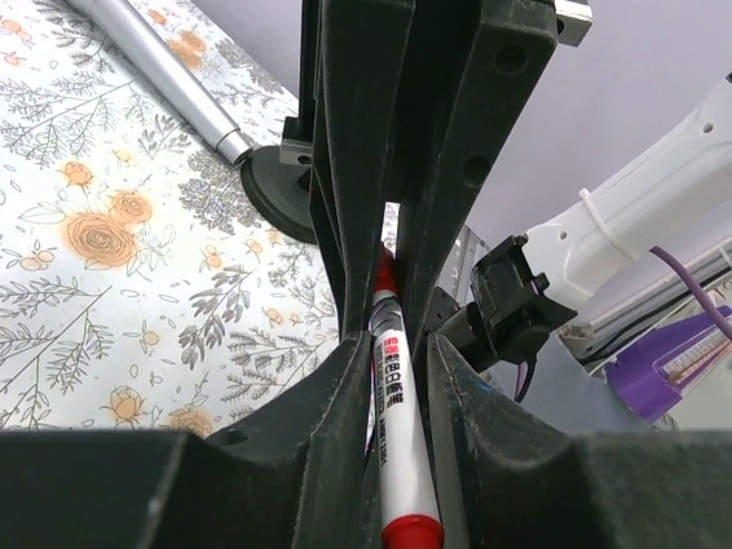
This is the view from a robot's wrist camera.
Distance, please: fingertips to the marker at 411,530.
approx. 71 mm

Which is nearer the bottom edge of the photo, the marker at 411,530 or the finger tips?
the marker at 411,530

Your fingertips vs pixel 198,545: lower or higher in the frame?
higher

